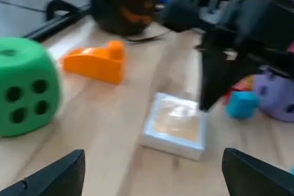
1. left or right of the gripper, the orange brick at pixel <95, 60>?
Left
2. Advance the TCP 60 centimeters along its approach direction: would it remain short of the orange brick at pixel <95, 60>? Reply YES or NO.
NO
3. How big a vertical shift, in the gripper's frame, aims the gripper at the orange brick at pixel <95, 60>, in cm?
Up: 1.2 centimeters
